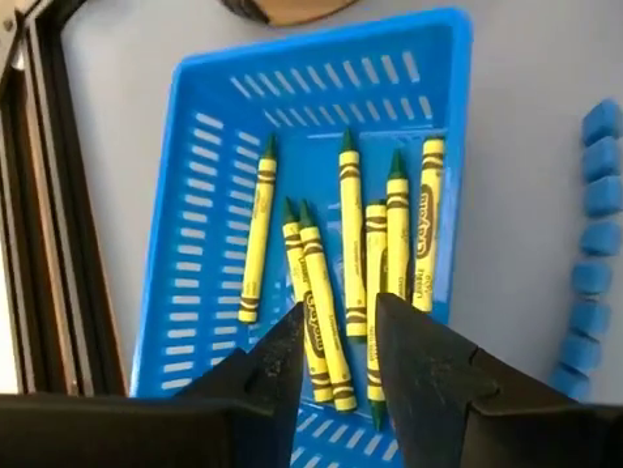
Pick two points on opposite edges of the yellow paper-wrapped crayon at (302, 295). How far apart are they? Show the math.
Actual size: about 8.9 cm
Opposite edges: (284, 202), (324, 402)
Size in pixels = sqrt((324 - 284)^2 + (402 - 202)^2) = 204 px
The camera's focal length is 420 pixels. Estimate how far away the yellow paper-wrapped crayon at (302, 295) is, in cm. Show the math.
Distance = focal length * actual size / size in pixels = 420 * 8.9 / 204 = 18.3 cm
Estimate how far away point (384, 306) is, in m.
0.096
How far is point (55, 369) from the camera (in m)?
0.266
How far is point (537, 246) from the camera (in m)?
0.151
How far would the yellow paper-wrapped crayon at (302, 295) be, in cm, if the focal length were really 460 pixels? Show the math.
Distance = focal length * actual size / size in pixels = 460 * 8.9 / 204 = 20.1 cm
